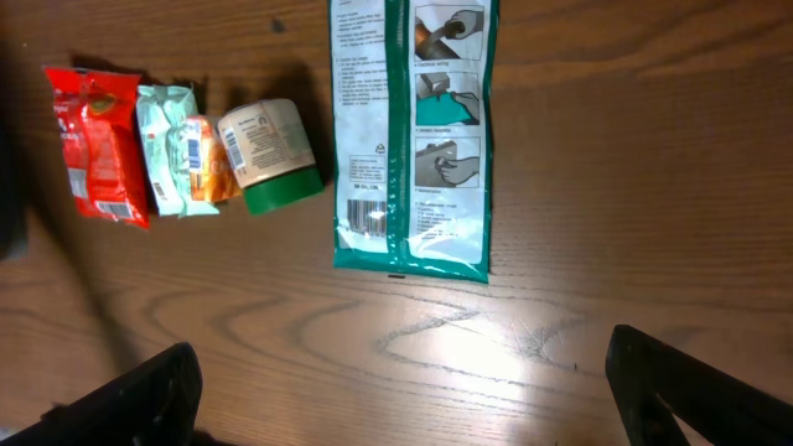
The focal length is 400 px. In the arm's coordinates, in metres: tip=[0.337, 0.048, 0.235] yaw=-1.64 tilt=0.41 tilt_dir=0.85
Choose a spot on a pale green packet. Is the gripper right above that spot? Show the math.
Pale green packet: pixel (166, 103)
Where the gripper would land: (493, 212)
Error right in the picture ≈ -0.304 m
Error up in the picture ≈ 0.091 m
Picture right, in the arm's axes = (cos(yaw), sin(yaw)) = (cos(-1.64), sin(-1.64)) = (-0.069, -0.998)
Picture up, in the arm's axes = (-sin(yaw), cos(yaw)) = (0.998, -0.069)
Move = error right × picture right + error up × picture up = -0.304 × (-0.069, -0.998) + 0.091 × (0.998, -0.069) = (0.112, 0.297) m
Goal = tip + move = (0.337, 0.048) + (0.112, 0.297) = (0.449, 0.345) m
Length of the move = √(0.112² + 0.297²) = 0.317 m
Lined up (within 0.02 m)? 0.317 ≥ 0.02, so no
